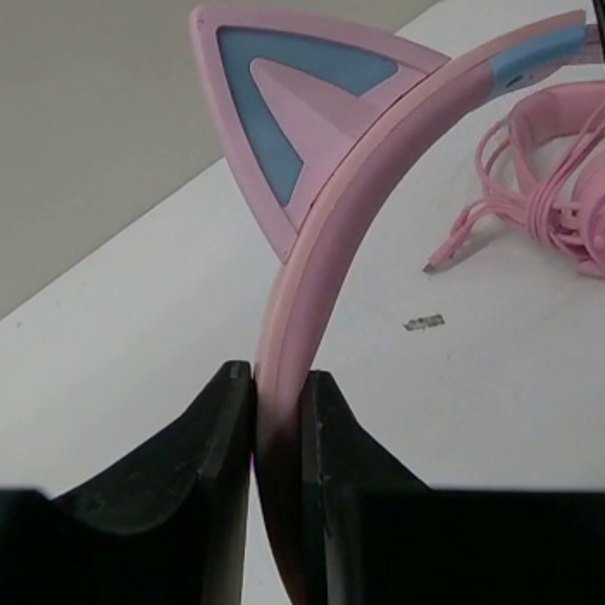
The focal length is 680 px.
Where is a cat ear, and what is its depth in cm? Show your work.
Pixel: (297, 83)
Opposite edges: (191, 18), (350, 147)
Size in pixels = √((350 − 191)² + (147 − 18)²) = 205 px
True size ≈ 3.8 cm
Depth = focal length × true size ÷ size in pixels = 680 × 3.8 ÷ 205 = 12.6 cm
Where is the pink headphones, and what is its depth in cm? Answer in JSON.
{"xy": [550, 205], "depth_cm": 45.4}
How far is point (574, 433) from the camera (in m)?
0.447
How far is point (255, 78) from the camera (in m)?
0.128
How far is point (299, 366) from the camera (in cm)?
12.7
